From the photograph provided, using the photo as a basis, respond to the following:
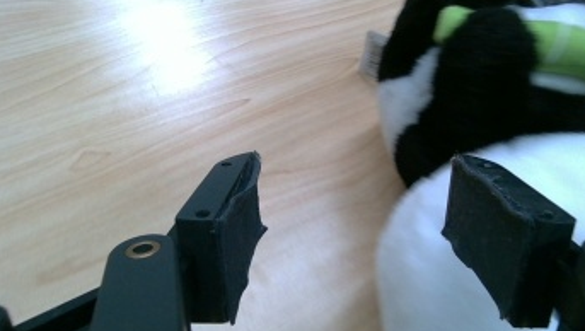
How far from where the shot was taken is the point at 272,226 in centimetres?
20.0

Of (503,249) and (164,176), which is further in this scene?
(164,176)

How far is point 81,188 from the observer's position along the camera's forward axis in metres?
0.204

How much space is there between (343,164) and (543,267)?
16.3 cm

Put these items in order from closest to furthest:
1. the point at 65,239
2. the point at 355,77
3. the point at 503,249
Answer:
the point at 503,249 → the point at 65,239 → the point at 355,77

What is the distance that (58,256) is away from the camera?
18.2 cm

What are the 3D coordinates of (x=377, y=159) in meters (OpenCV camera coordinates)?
(0.055, -0.004, 0.234)

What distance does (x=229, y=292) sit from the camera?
0.252 ft

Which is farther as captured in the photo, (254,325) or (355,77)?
(355,77)

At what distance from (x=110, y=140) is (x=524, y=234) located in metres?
0.220

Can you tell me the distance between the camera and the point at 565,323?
2.54 inches

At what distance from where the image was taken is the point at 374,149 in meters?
0.239

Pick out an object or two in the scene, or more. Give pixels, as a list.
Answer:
- panda (466, 82)

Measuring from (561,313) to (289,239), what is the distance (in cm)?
14.2

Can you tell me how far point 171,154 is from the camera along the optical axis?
222 millimetres

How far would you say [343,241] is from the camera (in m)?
0.198

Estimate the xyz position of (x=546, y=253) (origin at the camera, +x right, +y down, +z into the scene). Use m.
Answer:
(0.049, 0.017, 0.067)

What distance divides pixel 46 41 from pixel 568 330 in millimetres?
325
